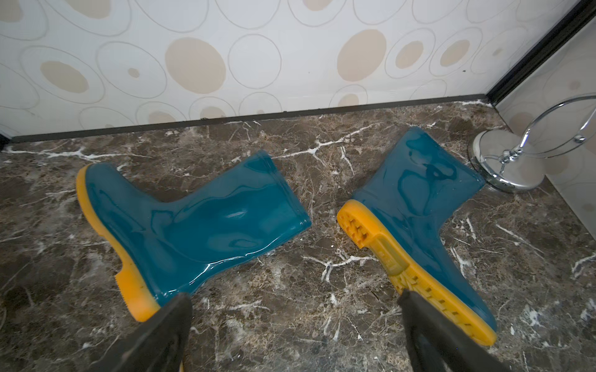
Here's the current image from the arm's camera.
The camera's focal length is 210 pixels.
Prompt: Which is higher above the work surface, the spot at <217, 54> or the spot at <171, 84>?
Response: the spot at <217, 54>

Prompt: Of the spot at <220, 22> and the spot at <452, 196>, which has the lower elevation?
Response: the spot at <452, 196>

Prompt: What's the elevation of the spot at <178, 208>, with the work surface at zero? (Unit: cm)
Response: 4.7 cm

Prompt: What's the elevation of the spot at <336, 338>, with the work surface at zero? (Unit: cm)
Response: 0.0 cm

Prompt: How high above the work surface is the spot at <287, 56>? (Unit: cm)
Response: 10.5 cm

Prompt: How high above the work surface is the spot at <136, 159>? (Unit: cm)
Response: 0.0 cm

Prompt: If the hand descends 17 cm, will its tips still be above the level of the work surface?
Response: yes

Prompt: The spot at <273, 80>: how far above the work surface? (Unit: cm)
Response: 5.8 cm

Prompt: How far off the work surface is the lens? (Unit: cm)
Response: 36.4 cm

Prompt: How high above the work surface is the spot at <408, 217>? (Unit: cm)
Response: 5.6 cm

